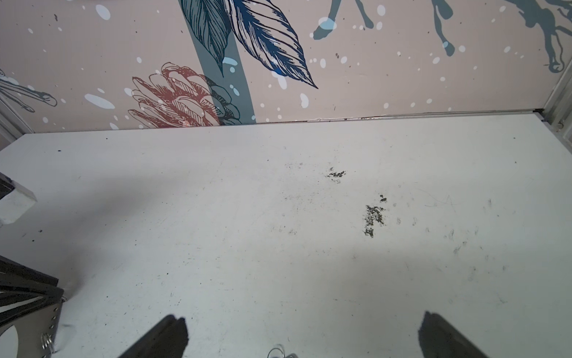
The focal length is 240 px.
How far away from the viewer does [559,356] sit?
0.186m

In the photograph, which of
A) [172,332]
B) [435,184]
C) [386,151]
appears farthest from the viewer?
[386,151]

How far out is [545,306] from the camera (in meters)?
0.211

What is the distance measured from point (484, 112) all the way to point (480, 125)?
0.081 m

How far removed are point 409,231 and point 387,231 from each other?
27 mm

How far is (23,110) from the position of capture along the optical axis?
2.172 ft

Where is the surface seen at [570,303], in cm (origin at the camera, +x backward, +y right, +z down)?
(-20.8, 26.7, 10.9)

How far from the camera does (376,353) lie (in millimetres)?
213

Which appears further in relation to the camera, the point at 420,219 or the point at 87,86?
the point at 87,86

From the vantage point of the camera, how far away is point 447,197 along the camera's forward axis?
31.1cm

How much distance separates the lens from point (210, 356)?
0.239 m

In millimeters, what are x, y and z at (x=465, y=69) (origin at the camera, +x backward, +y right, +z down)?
(-410, 313, -179)

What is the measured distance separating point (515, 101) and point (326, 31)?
0.364 metres

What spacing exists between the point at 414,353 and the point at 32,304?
0.384m

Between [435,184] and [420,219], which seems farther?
[435,184]

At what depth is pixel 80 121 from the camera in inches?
25.77

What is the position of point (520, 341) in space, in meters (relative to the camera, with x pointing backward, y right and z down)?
(-0.198, 0.206, 0.133)

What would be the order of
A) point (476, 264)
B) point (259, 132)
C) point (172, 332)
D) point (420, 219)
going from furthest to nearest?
point (259, 132) > point (420, 219) > point (476, 264) > point (172, 332)

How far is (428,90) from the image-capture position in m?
0.446

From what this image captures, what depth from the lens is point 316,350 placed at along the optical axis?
0.225 metres

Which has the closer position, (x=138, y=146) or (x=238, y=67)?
(x=238, y=67)

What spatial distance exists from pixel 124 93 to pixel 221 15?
296 mm

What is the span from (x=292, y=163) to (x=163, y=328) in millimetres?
341
